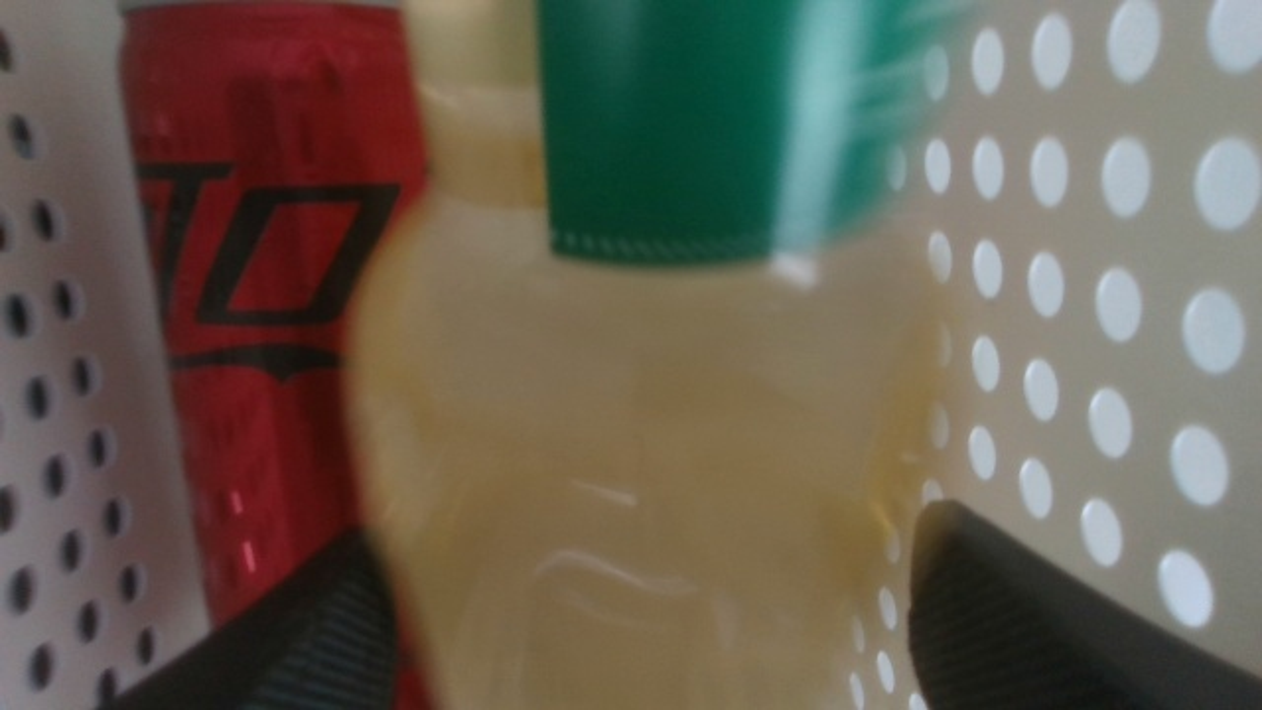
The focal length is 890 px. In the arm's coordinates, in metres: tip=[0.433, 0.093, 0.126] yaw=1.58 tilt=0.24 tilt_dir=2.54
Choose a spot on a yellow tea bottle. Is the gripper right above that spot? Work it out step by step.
Yellow tea bottle: at (631, 395)
Going straight down, the gripper lands at: (615, 469)
Offset right in the picture ≈ 0.005 m
Offset up in the picture ≈ 0.013 m
Picture right, in the arm's axes = (cos(yaw), sin(yaw)) = (cos(1.58), sin(1.58)) = (-0.009, 1.000)
Picture up, in the arm's axes = (-sin(yaw), cos(yaw)) = (-1.000, -0.009)
Move = offset right * picture right + offset up * picture up = 0.005 * (-0.009, 1.000) + 0.013 * (-1.000, -0.009) = (-0.013, 0.005) m
Target = tip + move = (0.433, 0.093) + (-0.013, 0.005) = (0.420, 0.098) m
Length of the move = sqrt((-0.013)^2 + 0.005^2) = 0.014 m
Lined up (within 0.02 m)? 0.014 < 0.02, so yes
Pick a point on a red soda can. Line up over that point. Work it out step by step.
Red soda can: at (235, 257)
Going straight down, the gripper lands at: (615, 469)
Offset right in the picture ≈ -0.059 m
Offset up in the picture ≈ 0.045 m
Picture right, in the arm's axes = (cos(yaw), sin(yaw)) = (cos(1.58), sin(1.58)) = (-0.009, 1.000)
Picture up, in the arm's axes = (-sin(yaw), cos(yaw)) = (-1.000, -0.009)
Move = offset right * picture right + offset up * picture up = -0.059 * (-0.009, 1.000) + 0.045 * (-1.000, -0.009) = (-0.044, -0.059) m
Target = tip + move = (0.433, 0.093) + (-0.044, -0.059) = (0.389, 0.034) m
Length of the move = sqrt((-0.044)^2 + (-0.059)^2) = 0.074 m
Lined up already (within 0.02 m)? 0.074 >= 0.02, so no
